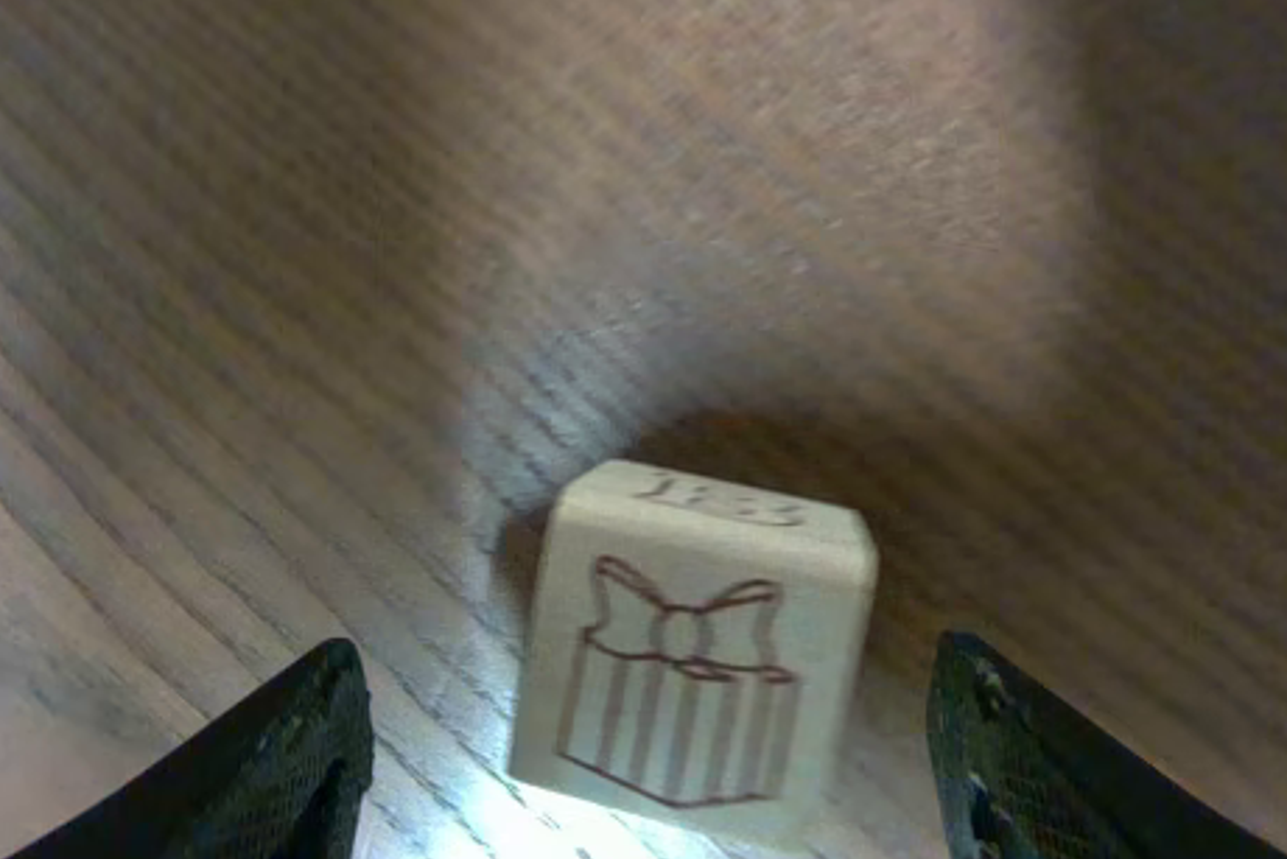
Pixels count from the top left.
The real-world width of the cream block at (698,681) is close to 3 cm.
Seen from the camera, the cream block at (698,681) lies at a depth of 9 cm.
